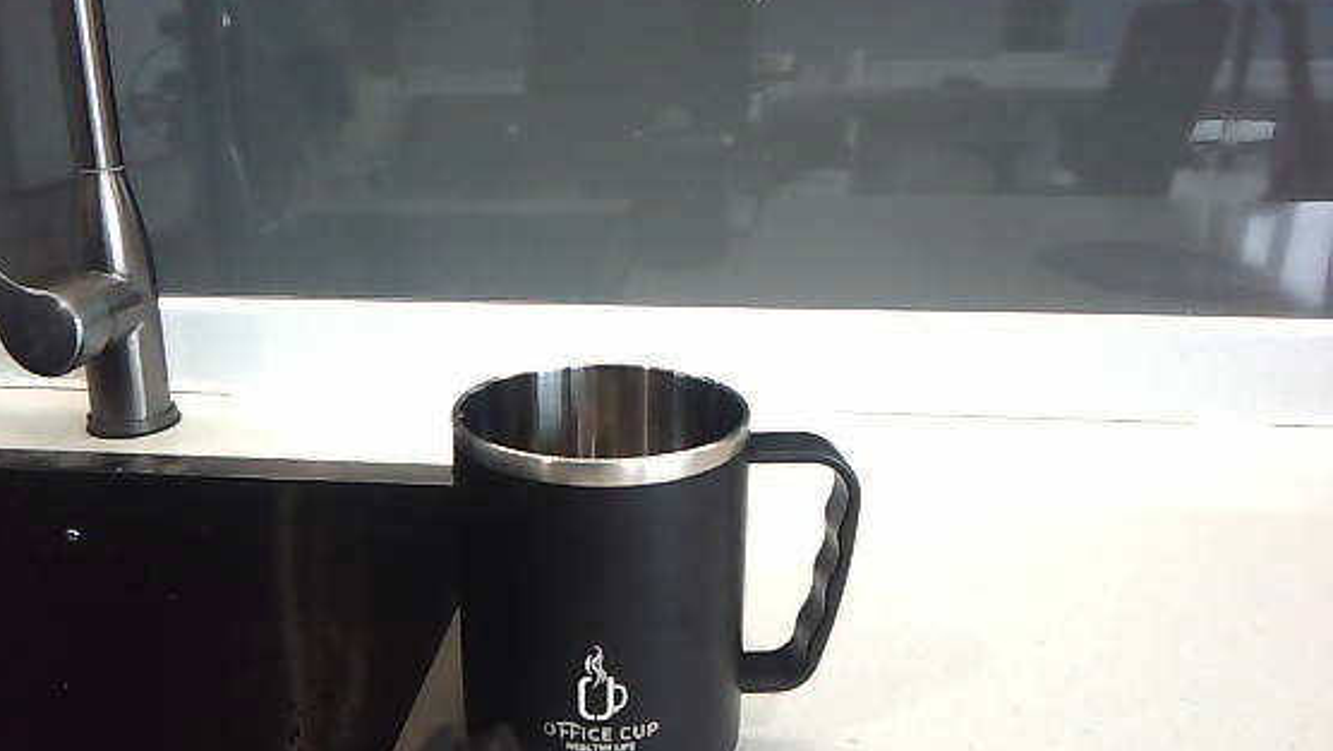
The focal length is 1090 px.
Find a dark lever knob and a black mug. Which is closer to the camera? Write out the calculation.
Dark lever knob: at (56, 327), depth ≈ 52.3 cm
Black mug: at (600, 473), depth ≈ 26.7 cm
Comparison: 26.7 < 52.3
Closer: black mug
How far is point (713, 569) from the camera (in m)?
0.29
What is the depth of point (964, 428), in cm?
59.2
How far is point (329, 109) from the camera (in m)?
0.63
